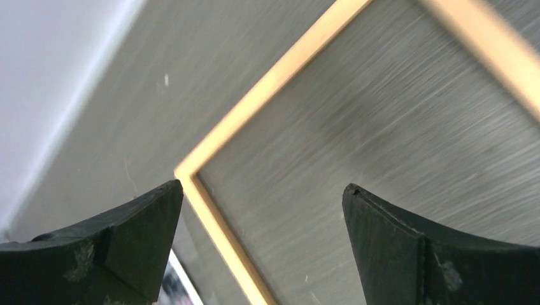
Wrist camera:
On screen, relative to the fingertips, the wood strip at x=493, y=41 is higher.
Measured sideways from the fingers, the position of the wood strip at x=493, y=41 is 17.0 centimetres right.
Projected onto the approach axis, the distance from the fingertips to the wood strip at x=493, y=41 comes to 11.0 centimetres.
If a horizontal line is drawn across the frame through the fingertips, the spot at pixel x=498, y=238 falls below it.
